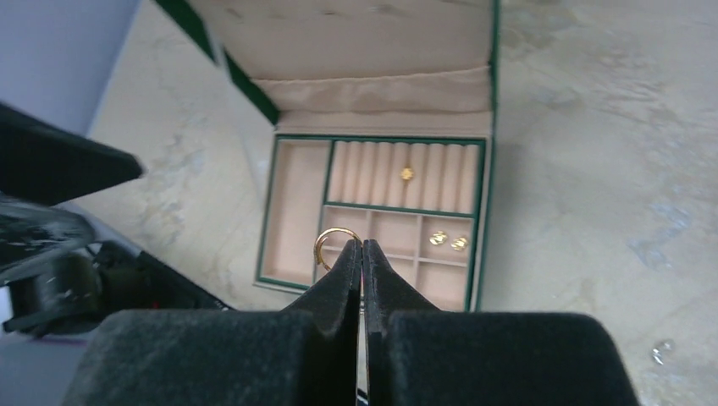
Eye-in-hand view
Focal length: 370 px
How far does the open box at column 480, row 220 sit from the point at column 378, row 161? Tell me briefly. Roughly 0.111 m.
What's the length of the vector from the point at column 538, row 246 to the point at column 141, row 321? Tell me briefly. Just about 0.367 m.
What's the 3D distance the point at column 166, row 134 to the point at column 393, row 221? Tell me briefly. Close to 0.383 m.
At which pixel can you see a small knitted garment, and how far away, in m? There isn't a small knitted garment in this view.
